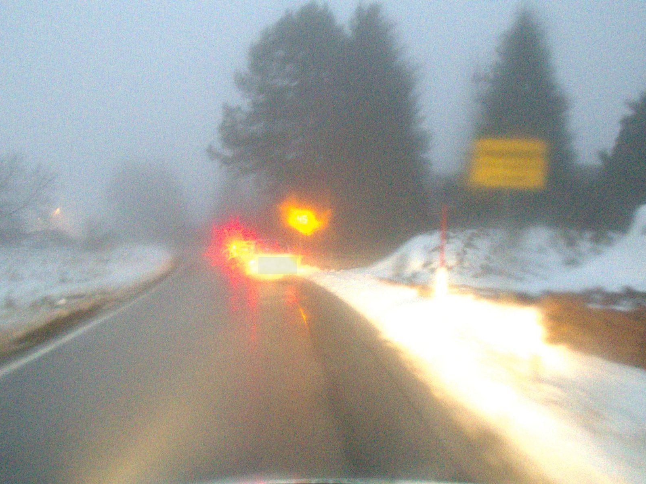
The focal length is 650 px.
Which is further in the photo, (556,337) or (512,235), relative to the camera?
(512,235)

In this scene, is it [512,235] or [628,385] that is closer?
[628,385]

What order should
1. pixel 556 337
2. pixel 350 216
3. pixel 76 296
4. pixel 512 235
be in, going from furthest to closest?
pixel 350 216 → pixel 512 235 → pixel 76 296 → pixel 556 337

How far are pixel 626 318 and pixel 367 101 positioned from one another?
833 inches

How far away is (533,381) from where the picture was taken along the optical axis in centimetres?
630

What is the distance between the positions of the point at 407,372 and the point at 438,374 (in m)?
0.48

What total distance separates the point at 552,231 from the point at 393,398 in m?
18.9

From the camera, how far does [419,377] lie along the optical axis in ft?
24.1

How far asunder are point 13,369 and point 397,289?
27.9ft

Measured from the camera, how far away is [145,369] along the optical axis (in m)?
7.65

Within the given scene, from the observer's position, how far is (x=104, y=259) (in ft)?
105

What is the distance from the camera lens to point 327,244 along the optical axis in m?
27.0

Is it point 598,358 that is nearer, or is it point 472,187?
point 598,358

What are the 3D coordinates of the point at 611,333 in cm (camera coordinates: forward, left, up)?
(744, -327, -99)

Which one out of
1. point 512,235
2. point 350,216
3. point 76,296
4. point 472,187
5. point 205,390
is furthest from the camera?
point 350,216

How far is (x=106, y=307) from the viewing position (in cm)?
1413

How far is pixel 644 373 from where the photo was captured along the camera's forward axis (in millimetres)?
7318

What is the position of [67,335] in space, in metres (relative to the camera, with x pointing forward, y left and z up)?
(10.39, 4.09, -1.42)

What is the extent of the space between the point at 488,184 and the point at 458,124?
0.80 metres

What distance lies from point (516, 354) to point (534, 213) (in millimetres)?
20742

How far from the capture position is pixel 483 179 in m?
8.03

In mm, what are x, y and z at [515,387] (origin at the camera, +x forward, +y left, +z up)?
(5931, -1738, -1255)

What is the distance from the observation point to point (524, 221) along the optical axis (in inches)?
1063
